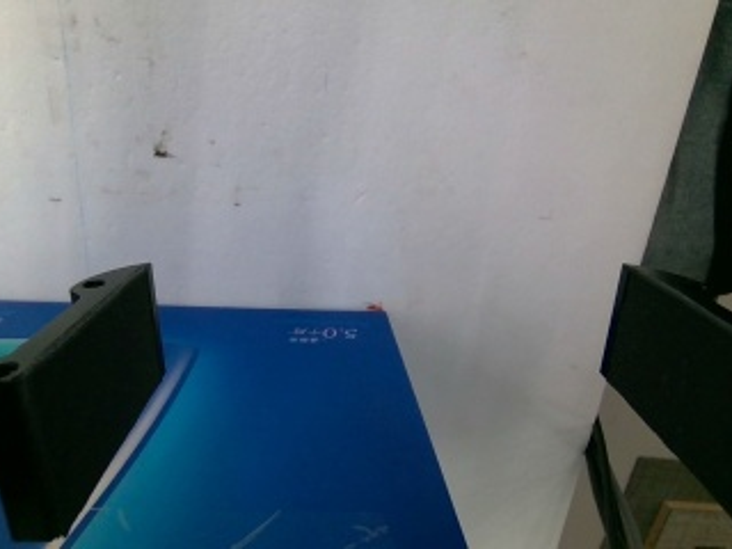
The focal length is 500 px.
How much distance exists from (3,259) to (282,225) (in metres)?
0.142

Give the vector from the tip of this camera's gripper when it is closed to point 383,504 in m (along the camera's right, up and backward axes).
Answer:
(0.002, -0.060, -0.032)

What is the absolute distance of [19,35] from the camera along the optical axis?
0.207 meters

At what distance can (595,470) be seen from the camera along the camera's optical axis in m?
0.320

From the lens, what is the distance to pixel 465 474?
0.324 metres

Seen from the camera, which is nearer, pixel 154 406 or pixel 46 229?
pixel 154 406

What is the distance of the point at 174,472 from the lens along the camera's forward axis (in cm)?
14.9

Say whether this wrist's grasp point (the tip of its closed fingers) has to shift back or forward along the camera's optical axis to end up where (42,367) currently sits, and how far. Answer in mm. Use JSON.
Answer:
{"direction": "back", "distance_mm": 52}

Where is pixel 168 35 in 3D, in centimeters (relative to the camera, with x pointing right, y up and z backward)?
(-8.8, 10.6, -21.5)

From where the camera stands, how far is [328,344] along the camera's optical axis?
0.234 meters

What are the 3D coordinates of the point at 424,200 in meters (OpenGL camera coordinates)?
(0.029, 0.038, -0.256)

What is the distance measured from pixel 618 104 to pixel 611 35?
3.2 cm

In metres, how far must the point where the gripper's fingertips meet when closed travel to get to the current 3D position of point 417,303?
0.164

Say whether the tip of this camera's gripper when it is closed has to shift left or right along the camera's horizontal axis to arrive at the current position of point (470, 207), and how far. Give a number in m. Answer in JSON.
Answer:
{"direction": "right", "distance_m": 0.050}

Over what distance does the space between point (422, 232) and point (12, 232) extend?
206mm

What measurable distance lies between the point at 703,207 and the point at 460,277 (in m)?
0.226

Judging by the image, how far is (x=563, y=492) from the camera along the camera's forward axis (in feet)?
1.113

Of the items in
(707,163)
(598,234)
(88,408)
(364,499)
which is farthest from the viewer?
(707,163)

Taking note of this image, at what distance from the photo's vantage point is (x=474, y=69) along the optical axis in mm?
237

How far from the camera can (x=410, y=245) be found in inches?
10.39

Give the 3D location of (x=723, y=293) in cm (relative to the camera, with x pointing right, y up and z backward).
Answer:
(29.7, -1.6, -42.8)

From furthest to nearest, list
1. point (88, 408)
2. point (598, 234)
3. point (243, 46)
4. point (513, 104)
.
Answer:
point (598, 234), point (513, 104), point (243, 46), point (88, 408)

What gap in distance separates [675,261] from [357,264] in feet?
0.906

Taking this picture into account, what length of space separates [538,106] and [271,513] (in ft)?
0.707

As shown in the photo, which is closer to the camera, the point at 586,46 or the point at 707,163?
the point at 586,46

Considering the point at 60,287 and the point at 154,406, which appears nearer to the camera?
the point at 154,406

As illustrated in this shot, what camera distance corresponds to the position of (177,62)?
0.719 ft
